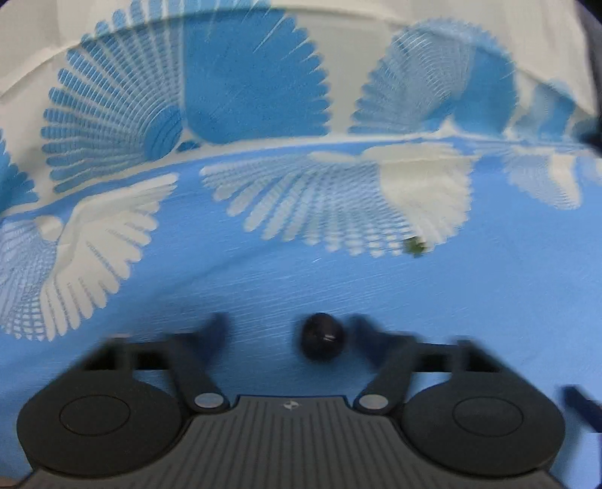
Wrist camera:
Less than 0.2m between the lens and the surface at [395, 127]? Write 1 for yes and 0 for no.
0
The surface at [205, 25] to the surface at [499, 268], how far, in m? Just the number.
0.304
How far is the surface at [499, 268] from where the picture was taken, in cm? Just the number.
18.2
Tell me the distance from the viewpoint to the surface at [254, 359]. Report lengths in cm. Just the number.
14.9
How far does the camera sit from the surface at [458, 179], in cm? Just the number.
23.8
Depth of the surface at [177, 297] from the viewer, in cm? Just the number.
16.9
